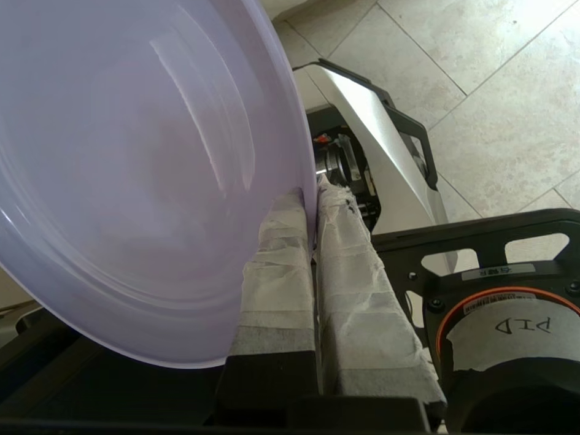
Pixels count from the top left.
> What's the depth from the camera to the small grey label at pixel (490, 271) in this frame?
Roughly 0.260 m
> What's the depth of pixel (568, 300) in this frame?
Roughly 0.236 m
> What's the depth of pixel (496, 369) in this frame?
Roughly 0.201 m
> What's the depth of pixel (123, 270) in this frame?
Roughly 0.218 m
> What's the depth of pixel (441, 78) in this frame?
Roughly 1.044 m
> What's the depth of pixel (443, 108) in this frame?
Roughly 1.076 m
